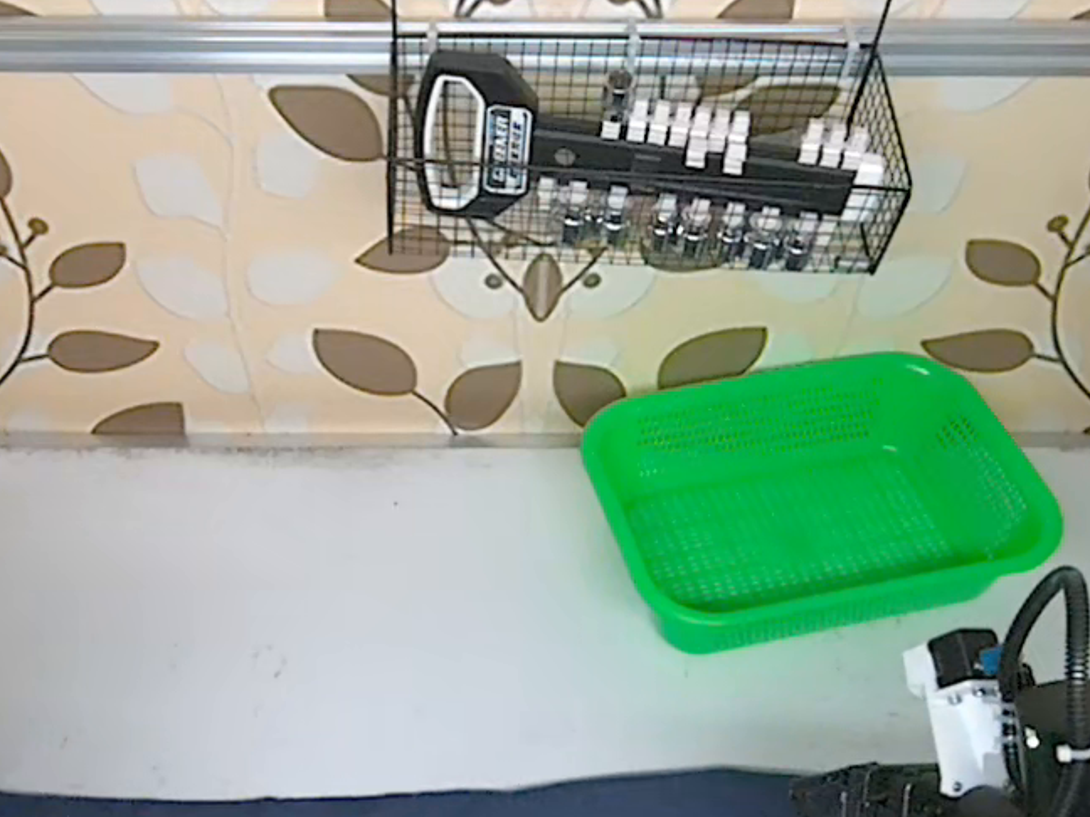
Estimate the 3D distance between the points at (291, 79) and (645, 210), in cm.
30.5
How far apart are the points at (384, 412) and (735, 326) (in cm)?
35.2
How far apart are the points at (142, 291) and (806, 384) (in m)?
0.62
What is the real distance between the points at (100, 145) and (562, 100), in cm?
39.7
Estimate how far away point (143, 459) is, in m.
1.22
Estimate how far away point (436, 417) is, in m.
1.25
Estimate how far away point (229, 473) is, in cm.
121.8
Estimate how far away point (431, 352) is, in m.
1.19
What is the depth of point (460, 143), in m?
0.88
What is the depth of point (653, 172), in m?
0.86
